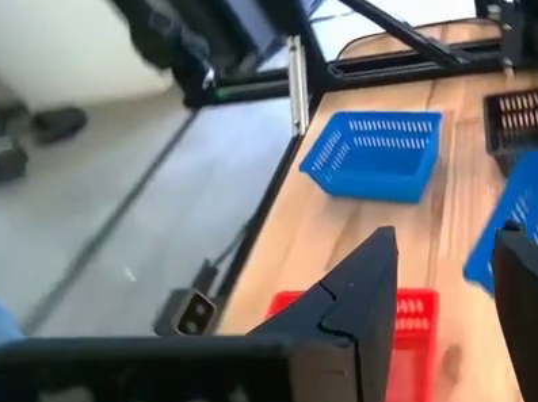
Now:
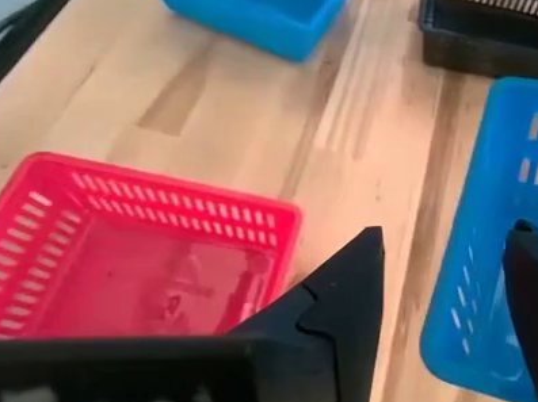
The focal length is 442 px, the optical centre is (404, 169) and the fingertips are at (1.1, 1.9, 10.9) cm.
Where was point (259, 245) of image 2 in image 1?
[418, 330]
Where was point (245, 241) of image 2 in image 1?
[407, 330]
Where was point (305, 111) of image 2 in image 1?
[428, 234]
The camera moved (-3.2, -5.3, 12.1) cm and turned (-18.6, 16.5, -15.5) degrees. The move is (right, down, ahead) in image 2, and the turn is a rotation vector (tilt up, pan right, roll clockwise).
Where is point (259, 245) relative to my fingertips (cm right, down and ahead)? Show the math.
Same point in image 1: (418, 330)
Lens distortion: small
Without the rotation = (418, 330) rotated by (18.6, -16.5, 15.5) degrees = (267, 165)
Shift in y = 165 - 245 = -80 px
Pixels from centre = 165 - 169 = -4 px
Depth = (focal length * move down - pixels from centre * move ahead) / shift = (442 * (-5.3) - (-4) * 12.1) / (-80) = (-2342.6 - (-48.4)) / (-80) = -2294.2 / (-80) = 28.7 cm
Right of the camera = (x - centre x) * depth / focal length = (259 - 404) * 28.7 / 442 = -9.4 cm
Down from the camera = (y - centre y) * depth / focal length = (245 - 169) * 28.7 / 442 = 4.9 cm
From the fingertips = (right, down, depth) - fingertips = (-9.4, 4.9, 28.7) - (1.1, 1.9, 10.9) = (-10.5, 3.0, 17.8) cm
If I closed now, would that point be between the fingertips? no
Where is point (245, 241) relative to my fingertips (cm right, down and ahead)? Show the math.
Same point in image 1: (407, 330)
Lens distortion: small
Without the rotation = (407, 330) rotated by (18.6, -16.5, 15.5) degrees = (256, 162)
Shift in y = 162 - 241 = -79 px
Pixels from centre = 162 - 169 = -7 px
Depth = (focal length * move down - pixels from centre * move ahead) / shift = (442 * (-5.3) - (-7) * 12.1) / (-79) = (-2342.6 - (-84.7)) / (-79) = -2257.9 / (-79) = 28.6 cm
Right of the camera = (x - centre x) * depth / focal length = (245 - 404) * 28.6 / 442 = -10.3 cm
Down from the camera = (y - centre y) * depth / focal length = (241 - 169) * 28.6 / 442 = 4.7 cm
From the fingertips = (right, down, depth) - fingertips = (-10.3, 4.7, 28.6) - (1.1, 1.9, 10.9) = (-11.4, 2.8, 17.7) cm
If I closed now, would that point be between the fingertips? no
